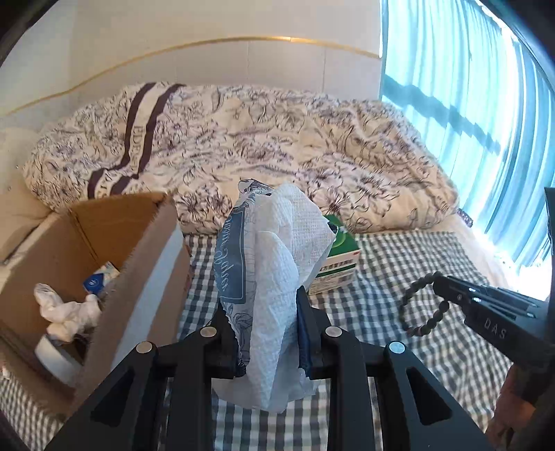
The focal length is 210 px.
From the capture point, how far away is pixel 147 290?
173 millimetres

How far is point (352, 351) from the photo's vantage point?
65 mm

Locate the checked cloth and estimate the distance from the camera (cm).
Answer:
(399, 249), 37.2 cm

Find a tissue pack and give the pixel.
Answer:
(267, 278)

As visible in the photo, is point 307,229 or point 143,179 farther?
point 143,179

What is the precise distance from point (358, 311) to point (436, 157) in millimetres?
1560

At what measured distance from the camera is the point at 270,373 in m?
0.074

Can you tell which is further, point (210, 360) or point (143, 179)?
point (143, 179)

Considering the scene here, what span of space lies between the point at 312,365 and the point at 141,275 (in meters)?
0.164

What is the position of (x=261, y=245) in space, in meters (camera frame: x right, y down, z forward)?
(-0.003, 0.003, 0.091)

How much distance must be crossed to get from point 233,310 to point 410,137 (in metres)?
0.777

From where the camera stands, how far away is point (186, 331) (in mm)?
258

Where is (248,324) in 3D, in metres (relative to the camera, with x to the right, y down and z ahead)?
(-0.008, 0.036, 0.084)

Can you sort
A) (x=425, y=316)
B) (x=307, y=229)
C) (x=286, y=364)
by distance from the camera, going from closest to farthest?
(x=286, y=364) < (x=307, y=229) < (x=425, y=316)

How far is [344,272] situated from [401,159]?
35.8 cm

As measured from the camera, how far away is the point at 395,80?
0.864m

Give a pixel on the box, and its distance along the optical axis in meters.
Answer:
(114, 264), 0.320 meters

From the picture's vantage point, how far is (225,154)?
525mm

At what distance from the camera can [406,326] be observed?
0.254 m

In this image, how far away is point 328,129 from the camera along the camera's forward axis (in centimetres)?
54.0
